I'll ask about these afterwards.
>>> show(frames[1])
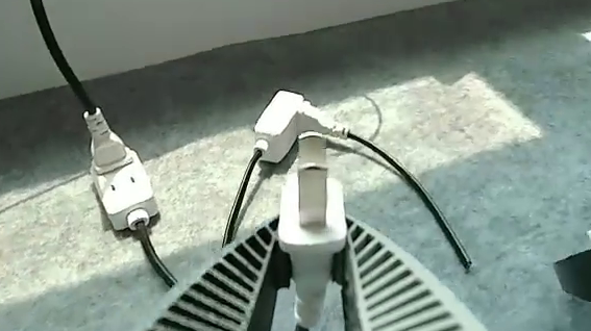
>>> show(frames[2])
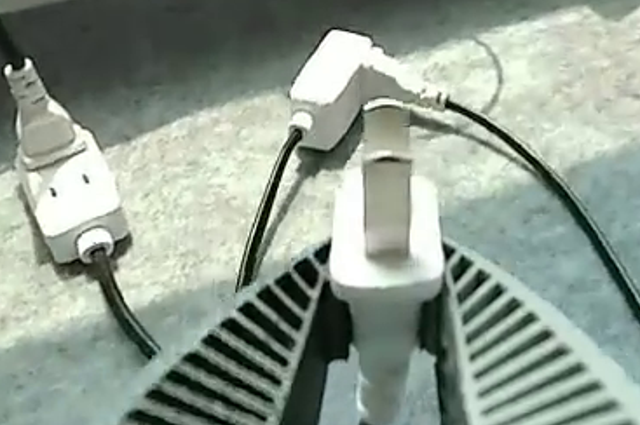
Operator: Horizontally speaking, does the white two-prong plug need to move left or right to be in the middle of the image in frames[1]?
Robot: right
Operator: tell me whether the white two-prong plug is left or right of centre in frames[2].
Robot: left
